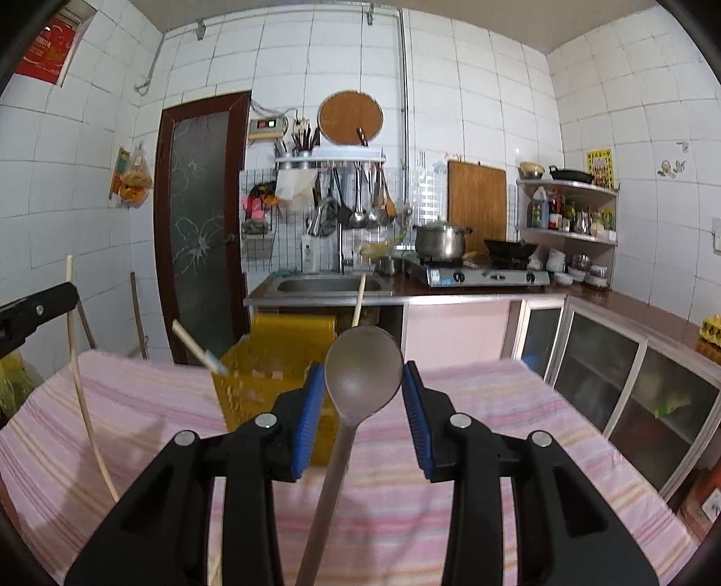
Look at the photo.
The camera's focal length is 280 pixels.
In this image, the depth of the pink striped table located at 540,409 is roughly 34.8 centimeters.
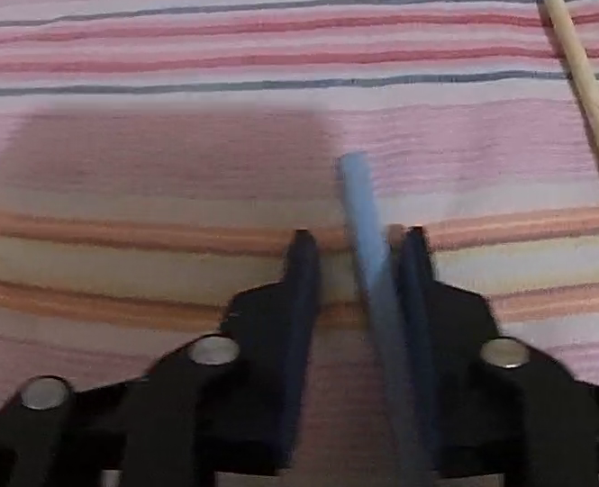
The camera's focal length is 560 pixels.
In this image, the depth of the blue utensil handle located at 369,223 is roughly 12.7 centimeters.
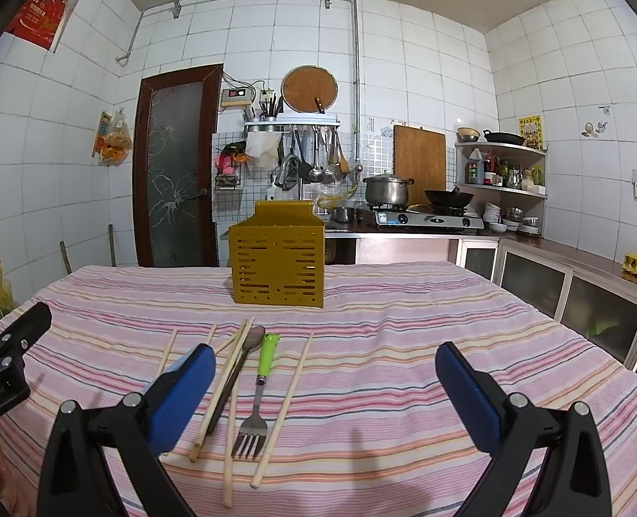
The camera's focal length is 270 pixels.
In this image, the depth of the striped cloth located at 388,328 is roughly 34.0 centimeters.
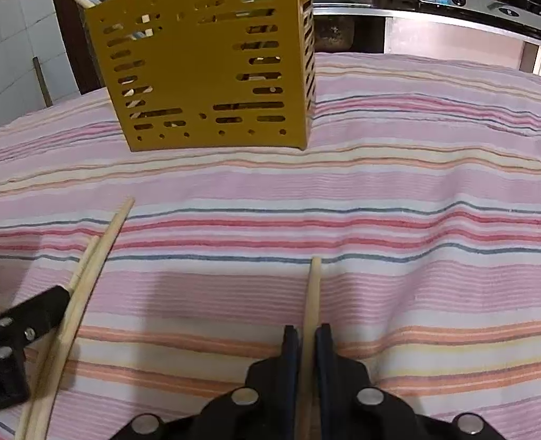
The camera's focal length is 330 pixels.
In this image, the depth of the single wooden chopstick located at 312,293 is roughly 13.2 centimeters.
